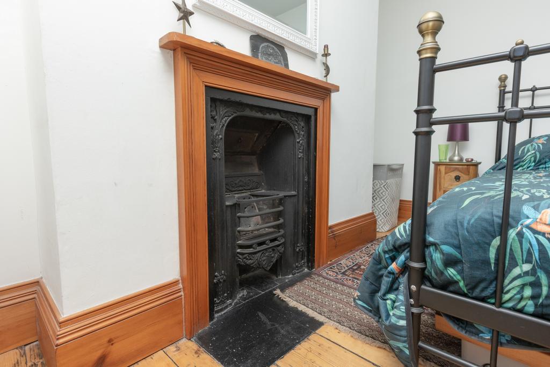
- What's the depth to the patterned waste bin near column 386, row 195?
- About 2.79 m.
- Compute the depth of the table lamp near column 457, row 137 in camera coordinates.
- About 2.59 m.
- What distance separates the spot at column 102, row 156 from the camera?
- About 1.19 m.
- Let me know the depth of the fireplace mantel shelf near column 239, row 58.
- About 1.41 m.
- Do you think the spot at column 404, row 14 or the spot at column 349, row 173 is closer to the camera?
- The spot at column 349, row 173.
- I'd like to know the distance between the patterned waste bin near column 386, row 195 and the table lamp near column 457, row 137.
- About 0.69 m.
